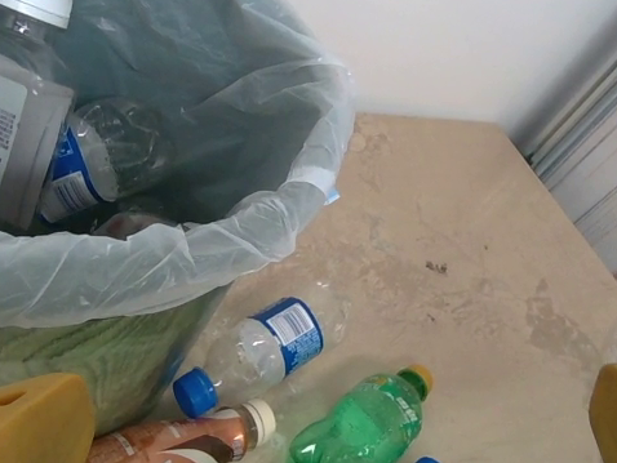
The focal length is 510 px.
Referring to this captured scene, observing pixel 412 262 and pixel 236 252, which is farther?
pixel 412 262

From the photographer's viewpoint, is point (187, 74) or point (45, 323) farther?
point (187, 74)

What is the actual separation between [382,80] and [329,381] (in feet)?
1.447

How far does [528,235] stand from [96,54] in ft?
1.960

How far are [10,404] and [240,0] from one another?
0.236m

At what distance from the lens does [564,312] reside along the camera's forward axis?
0.622 meters

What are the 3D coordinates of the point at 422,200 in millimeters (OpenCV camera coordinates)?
(151, -41, 656)

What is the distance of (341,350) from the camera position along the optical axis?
470 millimetres

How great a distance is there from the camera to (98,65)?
1.051 feet

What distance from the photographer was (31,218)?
1.014ft

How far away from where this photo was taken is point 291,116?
25.0 cm

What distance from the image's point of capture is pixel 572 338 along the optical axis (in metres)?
0.598

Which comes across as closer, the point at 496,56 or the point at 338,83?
the point at 338,83

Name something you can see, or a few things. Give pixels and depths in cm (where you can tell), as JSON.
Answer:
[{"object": "pale bag liner", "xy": [262, 216], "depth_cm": 17.7}, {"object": "clear blue-labelled bottle", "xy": [262, 344]}]

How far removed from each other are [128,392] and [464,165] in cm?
60.6

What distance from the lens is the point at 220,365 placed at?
37.3 cm

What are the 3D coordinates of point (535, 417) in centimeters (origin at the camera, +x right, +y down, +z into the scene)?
(22.9, 18.7, 50.4)

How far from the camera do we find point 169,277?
149mm
